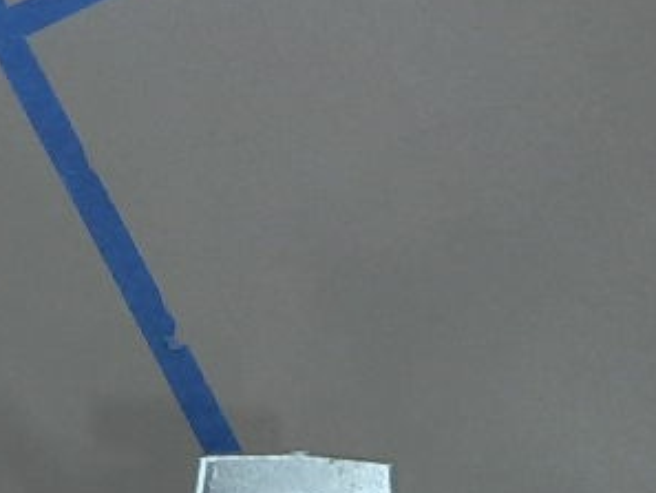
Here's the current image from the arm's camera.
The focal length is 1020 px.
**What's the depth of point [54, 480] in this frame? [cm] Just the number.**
28.5

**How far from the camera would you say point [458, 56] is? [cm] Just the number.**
30.7

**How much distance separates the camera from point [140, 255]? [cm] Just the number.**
29.2

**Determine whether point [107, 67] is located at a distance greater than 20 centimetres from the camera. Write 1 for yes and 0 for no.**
1

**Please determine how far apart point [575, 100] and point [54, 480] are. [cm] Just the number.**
18.9

